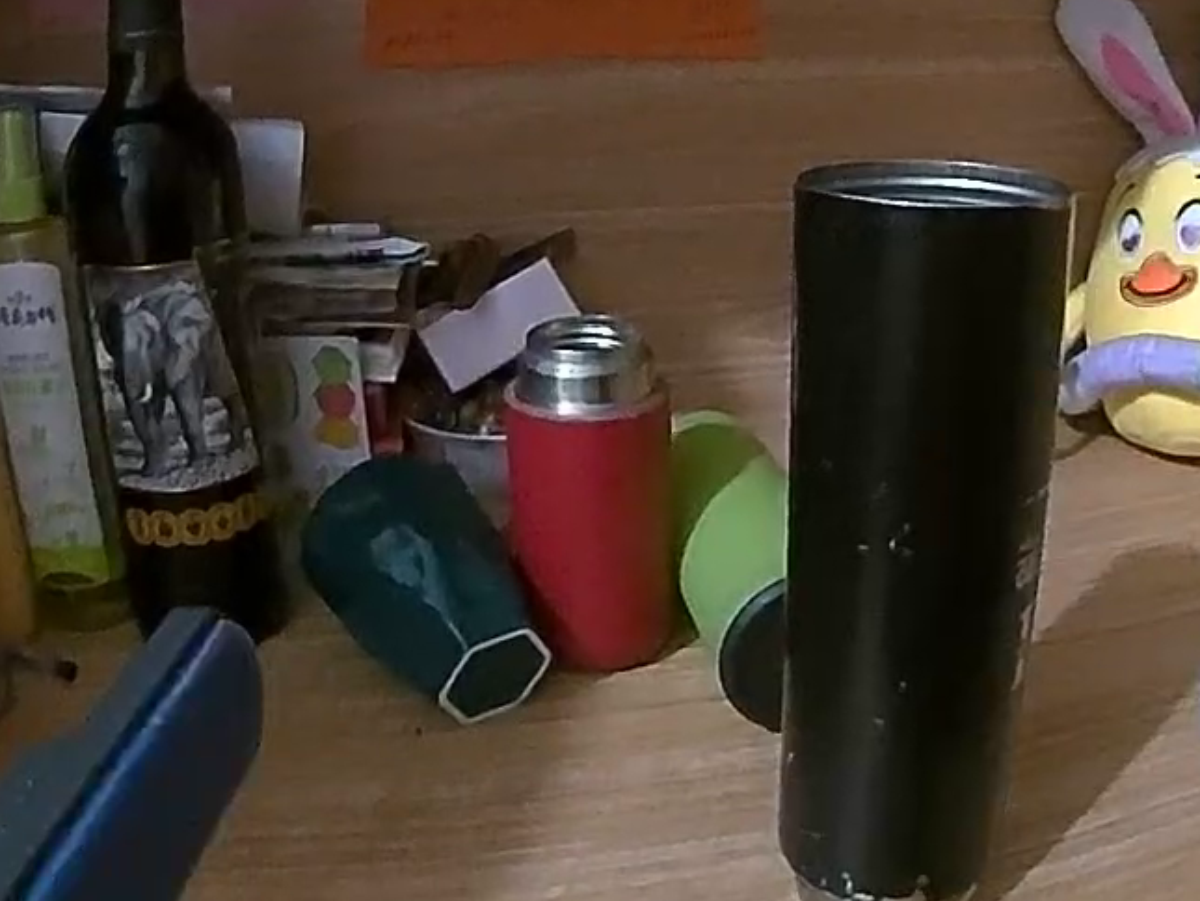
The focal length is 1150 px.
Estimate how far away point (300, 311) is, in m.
0.465
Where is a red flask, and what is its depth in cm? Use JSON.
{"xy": [586, 421], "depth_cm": 39.2}
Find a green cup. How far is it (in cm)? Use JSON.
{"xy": [400, 548], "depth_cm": 39.0}
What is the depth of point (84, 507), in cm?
40.6
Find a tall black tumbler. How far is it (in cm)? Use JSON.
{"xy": [927, 278], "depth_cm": 23.1}
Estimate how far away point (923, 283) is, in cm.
23.1
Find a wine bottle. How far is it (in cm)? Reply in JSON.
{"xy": [153, 170], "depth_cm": 37.0}
